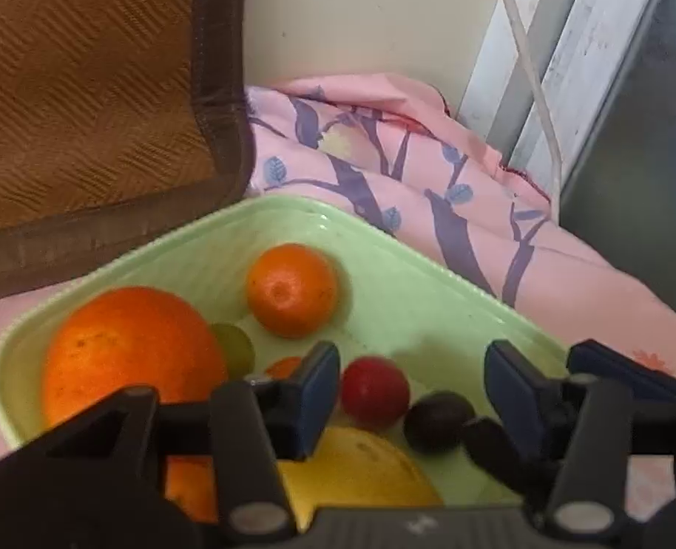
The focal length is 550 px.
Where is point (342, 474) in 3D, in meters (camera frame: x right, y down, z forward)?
(0.000, 0.054, 0.142)

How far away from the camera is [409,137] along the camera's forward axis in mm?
414

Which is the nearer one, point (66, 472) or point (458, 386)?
point (66, 472)

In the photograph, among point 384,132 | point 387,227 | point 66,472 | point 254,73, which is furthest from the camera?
point 384,132

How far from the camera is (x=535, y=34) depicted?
42.2cm

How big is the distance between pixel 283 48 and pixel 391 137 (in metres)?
0.11

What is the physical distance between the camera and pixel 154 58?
29.4 centimetres

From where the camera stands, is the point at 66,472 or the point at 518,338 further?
the point at 518,338

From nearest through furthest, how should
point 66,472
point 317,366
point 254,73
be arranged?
point 66,472 < point 317,366 < point 254,73

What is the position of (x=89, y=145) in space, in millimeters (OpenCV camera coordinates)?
(-151, -73, 301)

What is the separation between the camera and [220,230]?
0.24m

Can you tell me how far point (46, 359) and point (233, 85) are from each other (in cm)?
23.2

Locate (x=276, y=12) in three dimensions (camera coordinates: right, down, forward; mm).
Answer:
(-47, -176, 344)

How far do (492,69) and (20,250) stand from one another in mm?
418

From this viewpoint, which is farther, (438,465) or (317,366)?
(438,465)

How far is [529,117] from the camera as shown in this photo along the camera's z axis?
0.46m

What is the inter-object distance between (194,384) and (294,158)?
0.692 ft

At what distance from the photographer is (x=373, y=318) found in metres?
0.26

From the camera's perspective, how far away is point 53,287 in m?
0.26

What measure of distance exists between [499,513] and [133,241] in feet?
0.87

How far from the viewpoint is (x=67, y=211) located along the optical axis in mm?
282

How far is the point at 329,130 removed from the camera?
367mm

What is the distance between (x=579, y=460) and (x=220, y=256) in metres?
0.19
